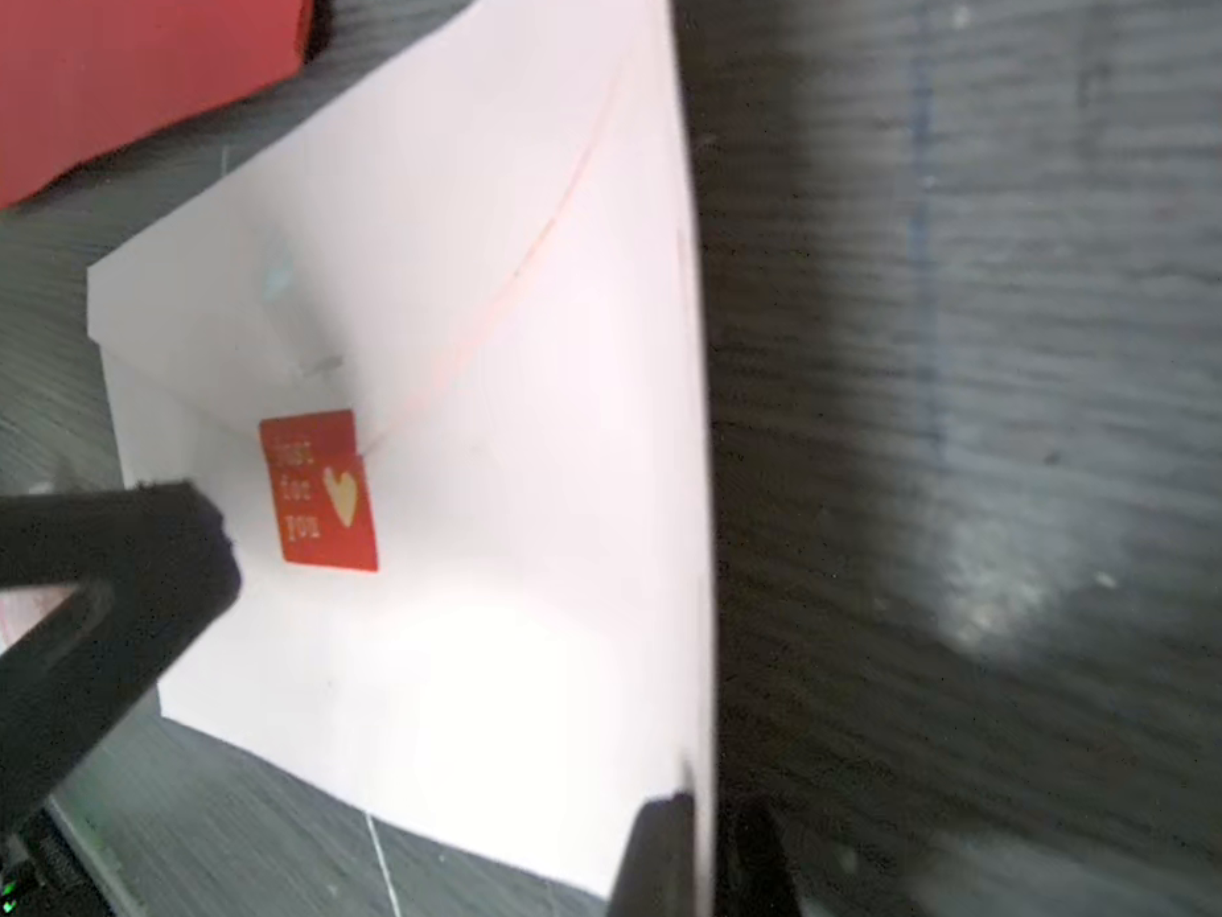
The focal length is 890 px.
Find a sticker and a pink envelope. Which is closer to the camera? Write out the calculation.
Sticker: at (315, 469), depth ≈ 15.4 cm
Pink envelope: at (394, 337), depth ≈ 13.0 cm
Compare the depths: 13.0 < 15.4
Answer: pink envelope
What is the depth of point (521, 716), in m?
0.122
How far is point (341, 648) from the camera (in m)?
0.157
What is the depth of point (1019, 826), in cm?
7.9
